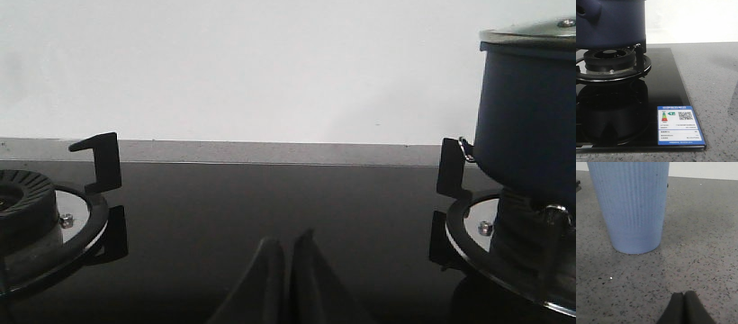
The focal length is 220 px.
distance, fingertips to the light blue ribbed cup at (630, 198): 12.6 cm
